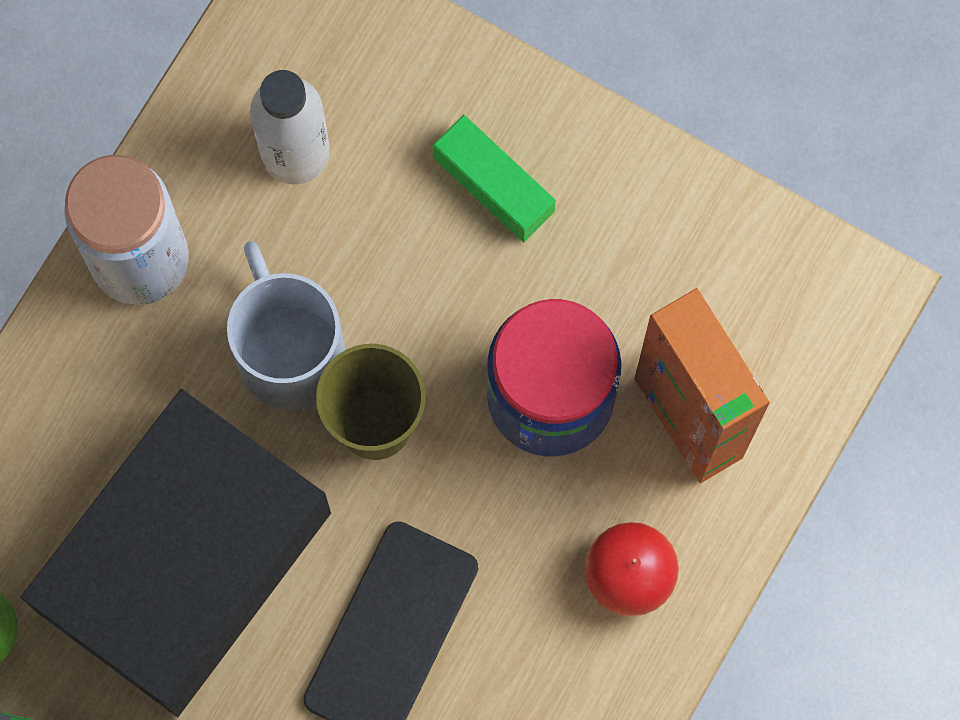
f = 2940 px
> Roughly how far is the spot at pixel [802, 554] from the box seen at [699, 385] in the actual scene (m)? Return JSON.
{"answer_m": 1.12}
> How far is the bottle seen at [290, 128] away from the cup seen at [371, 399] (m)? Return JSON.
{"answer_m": 0.20}
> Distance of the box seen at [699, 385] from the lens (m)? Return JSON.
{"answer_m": 1.85}
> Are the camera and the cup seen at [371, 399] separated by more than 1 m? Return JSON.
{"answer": true}
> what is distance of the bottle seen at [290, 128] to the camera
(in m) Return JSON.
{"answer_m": 1.97}
